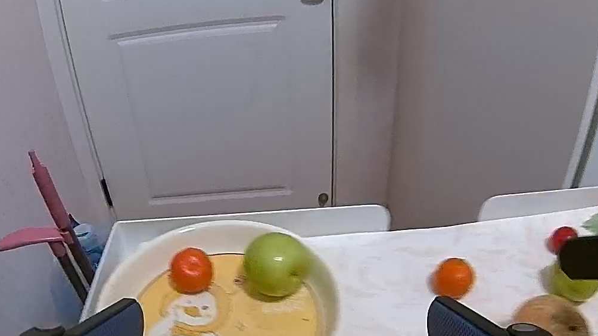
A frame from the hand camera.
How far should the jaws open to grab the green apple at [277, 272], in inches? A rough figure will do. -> About 2 inches.
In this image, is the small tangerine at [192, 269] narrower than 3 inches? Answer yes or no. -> Yes.
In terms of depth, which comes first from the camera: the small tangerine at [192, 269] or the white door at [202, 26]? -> The small tangerine.
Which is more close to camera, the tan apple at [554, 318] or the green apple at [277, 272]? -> The tan apple.
